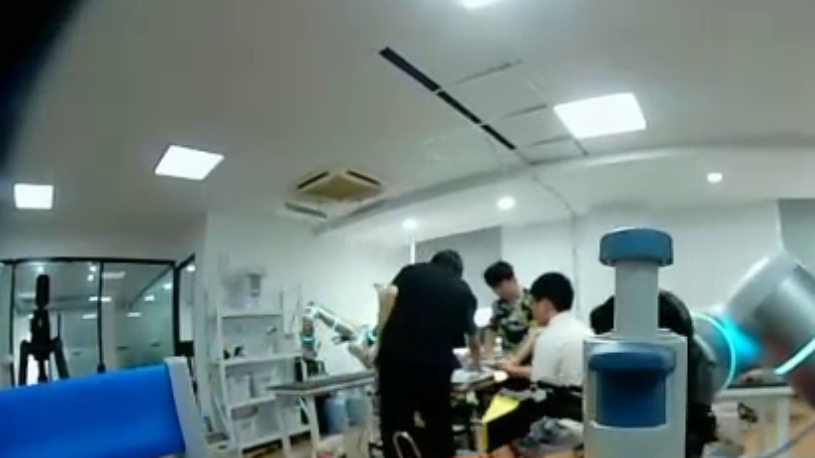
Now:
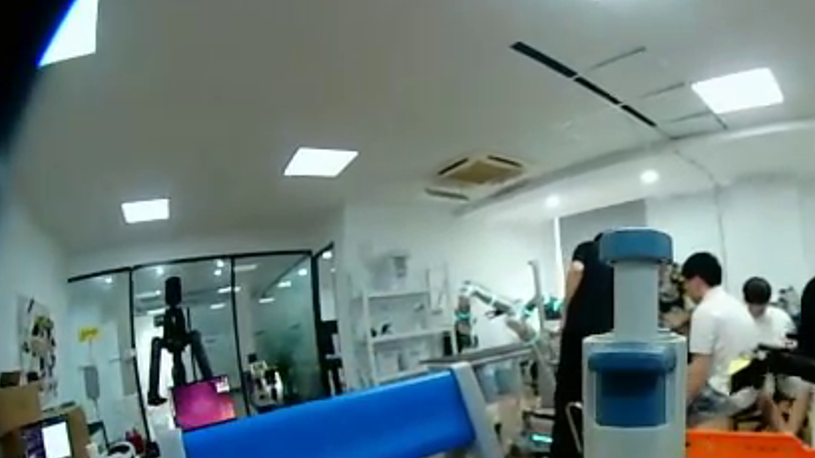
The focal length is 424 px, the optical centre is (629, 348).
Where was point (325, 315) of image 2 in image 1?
[183, 334]
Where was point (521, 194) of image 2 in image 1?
[378, 214]
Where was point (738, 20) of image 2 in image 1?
[609, 40]
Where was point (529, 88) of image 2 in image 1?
[392, 100]
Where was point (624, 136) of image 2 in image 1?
[483, 158]
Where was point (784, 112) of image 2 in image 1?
[645, 139]
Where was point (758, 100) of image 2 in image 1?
[619, 126]
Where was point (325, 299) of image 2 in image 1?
[184, 316]
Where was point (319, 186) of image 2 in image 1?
[186, 189]
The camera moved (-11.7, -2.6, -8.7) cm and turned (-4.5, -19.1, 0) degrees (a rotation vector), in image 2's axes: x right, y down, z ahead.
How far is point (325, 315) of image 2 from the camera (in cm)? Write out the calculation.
Match in image 1: (183, 334)
Lens distortion: too large to triangulate
Depth by eye ≈ 465.2 cm
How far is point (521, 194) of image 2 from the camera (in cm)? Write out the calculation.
Match in image 1: (378, 214)
Lens distortion: too large to triangulate
Depth by eye ≈ 466.3 cm
